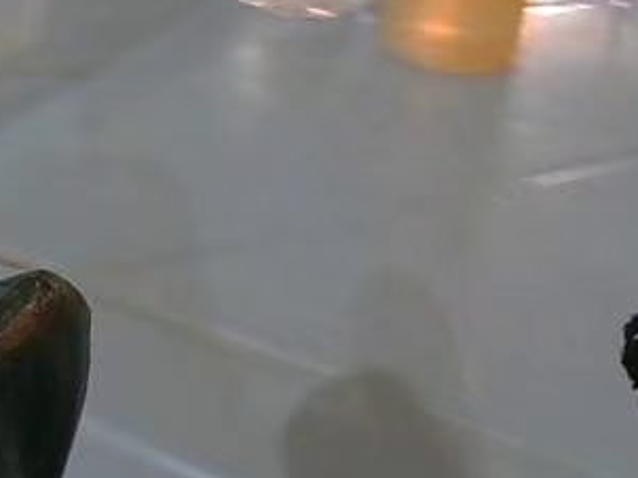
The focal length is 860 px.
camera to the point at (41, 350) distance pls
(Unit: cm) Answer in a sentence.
The distance from the camera to the point at (41, 350) is 8.6 cm.
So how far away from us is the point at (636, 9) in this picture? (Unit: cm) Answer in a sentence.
The point at (636, 9) has a depth from the camera of 37.8 cm.
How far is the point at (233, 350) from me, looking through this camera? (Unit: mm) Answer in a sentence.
From the lens, the point at (233, 350) is about 186 mm away.
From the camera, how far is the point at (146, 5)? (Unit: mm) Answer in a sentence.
From the viewpoint of this photo, the point at (146, 5) is 343 mm away.
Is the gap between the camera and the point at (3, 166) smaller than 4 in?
no
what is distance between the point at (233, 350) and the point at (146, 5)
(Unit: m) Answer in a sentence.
A string stretched from the point at (233, 350) to the point at (146, 5) would measure 0.202 m.
